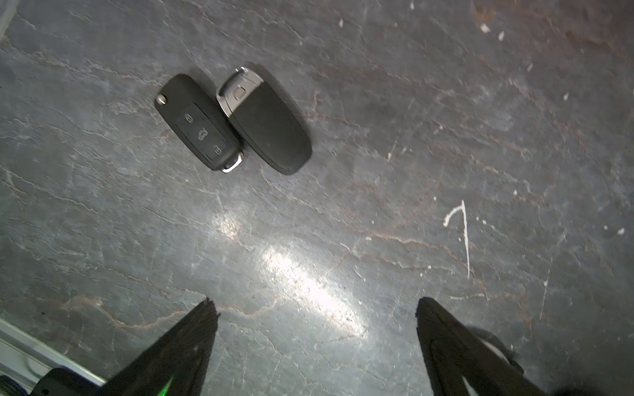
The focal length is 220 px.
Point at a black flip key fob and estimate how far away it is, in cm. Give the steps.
Location: (190, 112)
Endpoints: (182, 141), (220, 108)
Size in pixels = √((220 − 182)² + (141 − 108)²) = 50 px
Actual size ≈ 3.5 cm
Depth = focal length × actual size ÷ size in pixels = 220 × 3.5 ÷ 50 = 15.4 cm
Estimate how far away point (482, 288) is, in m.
0.207
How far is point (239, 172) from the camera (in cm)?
18.1
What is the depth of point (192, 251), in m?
0.191
